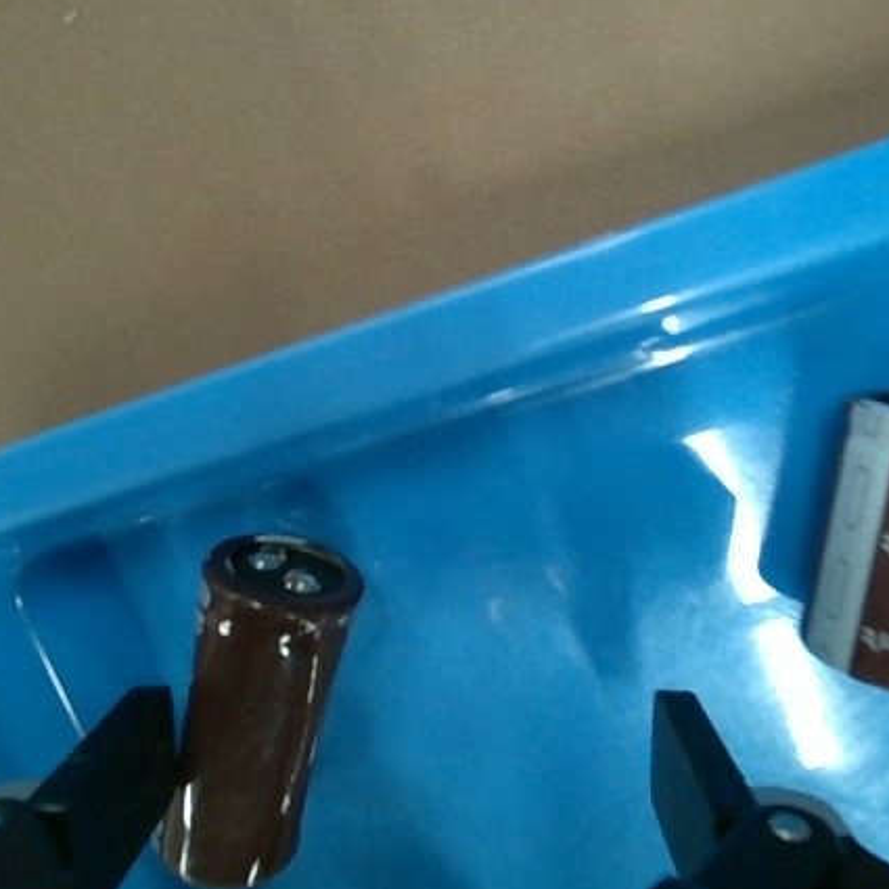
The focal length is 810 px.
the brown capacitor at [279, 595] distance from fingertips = 4.9 centimeters
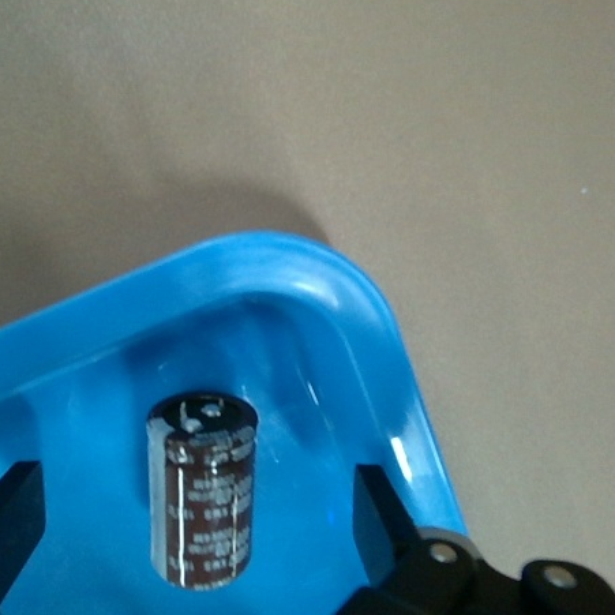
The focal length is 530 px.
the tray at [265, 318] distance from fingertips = 5.9 centimeters
